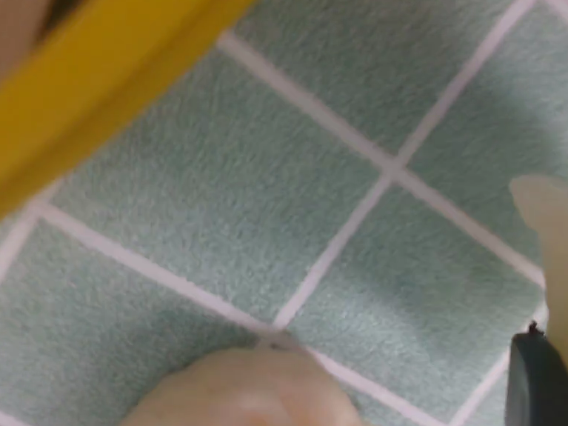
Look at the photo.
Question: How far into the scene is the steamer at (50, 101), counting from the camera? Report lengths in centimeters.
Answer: 5.8 cm

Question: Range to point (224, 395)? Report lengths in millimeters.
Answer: 126 mm

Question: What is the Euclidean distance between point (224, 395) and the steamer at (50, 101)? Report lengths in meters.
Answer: 0.081 m

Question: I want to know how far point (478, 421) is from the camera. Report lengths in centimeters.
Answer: 15.6 cm

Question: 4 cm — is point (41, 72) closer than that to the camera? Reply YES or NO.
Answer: NO

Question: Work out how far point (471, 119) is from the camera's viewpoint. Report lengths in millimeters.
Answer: 132 mm

